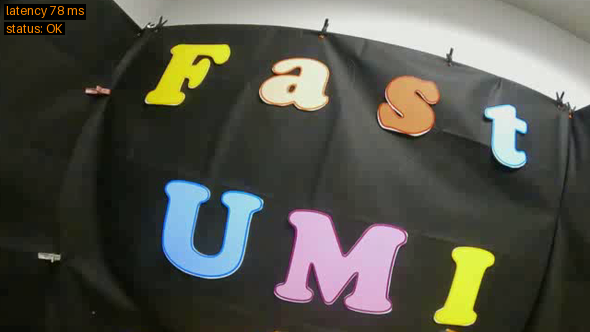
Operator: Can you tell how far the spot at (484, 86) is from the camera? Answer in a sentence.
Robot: The camera is 0.943 meters from the spot at (484, 86).
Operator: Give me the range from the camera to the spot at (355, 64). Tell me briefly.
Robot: Around 1.005 meters.
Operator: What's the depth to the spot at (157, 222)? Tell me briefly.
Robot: Around 0.876 meters.
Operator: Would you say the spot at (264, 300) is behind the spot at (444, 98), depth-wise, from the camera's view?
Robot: No.
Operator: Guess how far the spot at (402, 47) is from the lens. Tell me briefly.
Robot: Looks like 1.022 meters.
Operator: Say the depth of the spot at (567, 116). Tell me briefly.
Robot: Approximately 0.860 meters.
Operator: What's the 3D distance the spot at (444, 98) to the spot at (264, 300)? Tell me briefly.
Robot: Looks like 0.940 meters.
